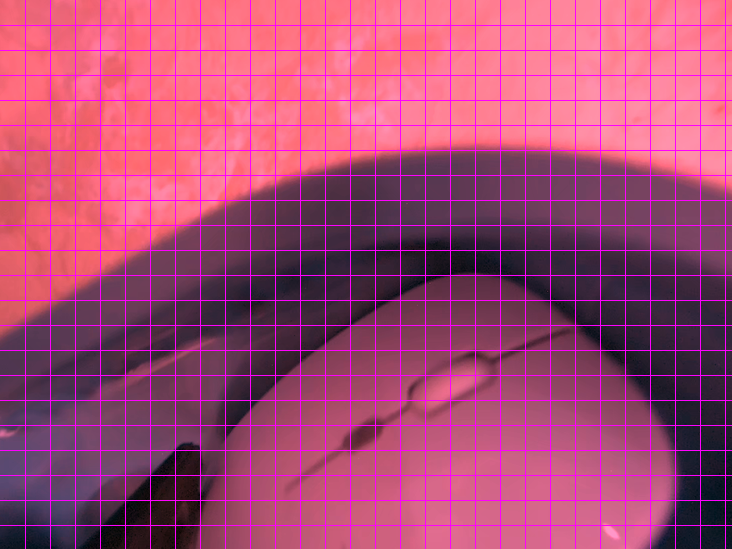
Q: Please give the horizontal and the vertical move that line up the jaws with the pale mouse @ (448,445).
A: About 2.1 centimetres right and 3.6 centimetres up.
